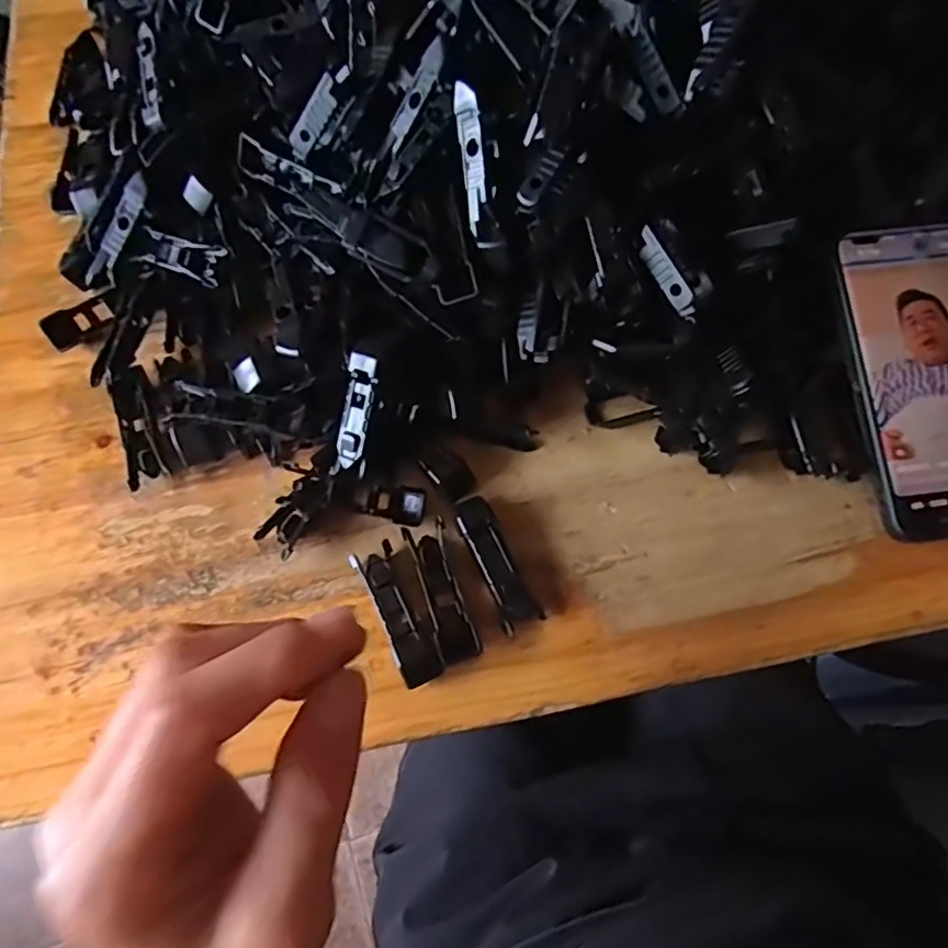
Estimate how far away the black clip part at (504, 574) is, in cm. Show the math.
Edge pixels: (463, 499), (525, 623)
True size ≈ 6.6 cm
Size in the image = sqrt((525 - 463)^2 + (623 - 499)^2) = 139 px
Focal length ≈ 630 px
Distance = focal length * true size / size in the image = 630 * 6.6 / 139 = 29.9 cm
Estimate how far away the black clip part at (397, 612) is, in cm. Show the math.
Edge pixels: (370, 554), (428, 682)
True size ≈ 6.5 cm
Size in the image = sqrt((428 - 370)^2 + (682 - 554)^2) = 141 px
Distance = focal length * true size / size in the image = 630 * 6.5 / 141 = 29.0 cm
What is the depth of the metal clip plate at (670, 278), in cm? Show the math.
Edge pixels: (640, 231), (694, 315)
True size ≈ 4.6 cm
Size in the image = sqrt((694 - 640)^2 + (315 - 231)^2) = 100 px
Distance = focal length * true size / size in the image = 630 * 4.6 / 100 = 29.0 cm
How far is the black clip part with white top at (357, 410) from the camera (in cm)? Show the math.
Edge pixels: (364, 353), (346, 470)
True size ≈ 5.5 cm
Size in the image = sqrt((364 - 346)^2 + (470 - 353)^2) = 118 px
Distance = focal length * true size / size in the image = 630 * 5.5 / 118 = 29.4 cm
